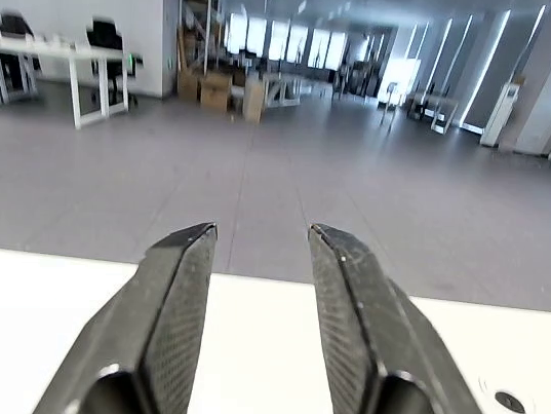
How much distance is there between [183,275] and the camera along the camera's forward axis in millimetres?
69

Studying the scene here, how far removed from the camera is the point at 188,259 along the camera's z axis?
0.073 meters

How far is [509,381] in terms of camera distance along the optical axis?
0.333 m

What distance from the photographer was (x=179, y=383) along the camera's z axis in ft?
0.210

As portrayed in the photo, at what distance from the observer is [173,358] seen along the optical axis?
62mm

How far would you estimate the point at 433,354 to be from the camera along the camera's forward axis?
57 millimetres

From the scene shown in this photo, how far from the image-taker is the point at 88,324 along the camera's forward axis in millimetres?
59

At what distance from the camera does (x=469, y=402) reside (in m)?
0.054
